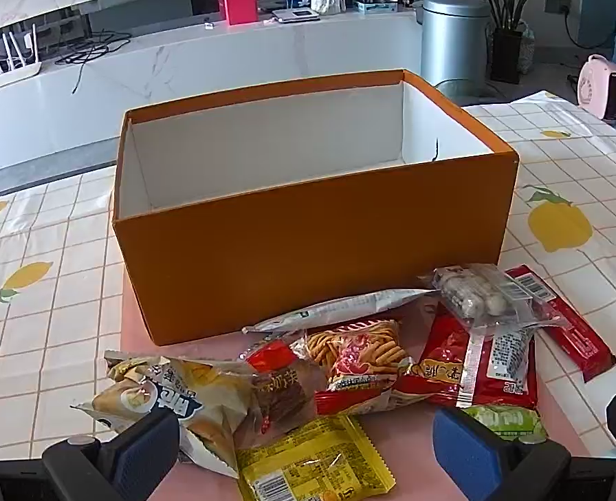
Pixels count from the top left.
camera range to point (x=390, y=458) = 28.7cm
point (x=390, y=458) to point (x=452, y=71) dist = 164.1cm
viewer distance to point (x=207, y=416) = 26.4cm
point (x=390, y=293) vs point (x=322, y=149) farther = point (x=322, y=149)
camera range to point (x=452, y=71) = 167.3cm
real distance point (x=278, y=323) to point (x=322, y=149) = 25.9cm
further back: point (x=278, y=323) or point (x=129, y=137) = point (x=129, y=137)
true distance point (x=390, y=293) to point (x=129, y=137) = 27.7cm
